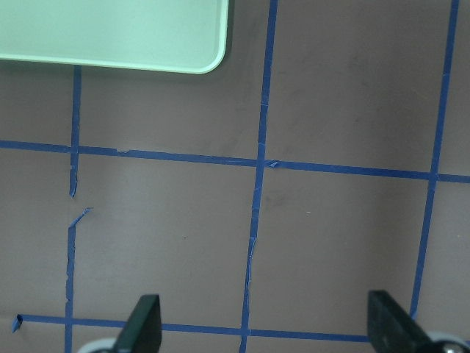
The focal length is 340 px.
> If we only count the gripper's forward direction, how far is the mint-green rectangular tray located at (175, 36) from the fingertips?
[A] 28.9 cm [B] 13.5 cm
[A] 28.9 cm
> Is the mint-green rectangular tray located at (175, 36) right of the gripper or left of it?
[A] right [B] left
[B] left
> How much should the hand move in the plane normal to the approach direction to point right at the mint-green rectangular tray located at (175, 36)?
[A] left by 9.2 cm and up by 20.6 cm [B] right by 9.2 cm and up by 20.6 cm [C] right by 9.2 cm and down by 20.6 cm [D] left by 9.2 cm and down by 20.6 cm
[A] left by 9.2 cm and up by 20.6 cm
